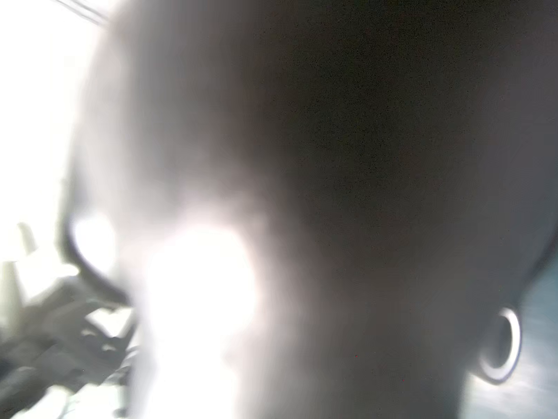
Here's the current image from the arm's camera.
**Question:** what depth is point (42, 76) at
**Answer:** 606 millimeters

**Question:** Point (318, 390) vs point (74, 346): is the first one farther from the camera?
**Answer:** No

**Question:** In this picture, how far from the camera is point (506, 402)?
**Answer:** 187 millimeters

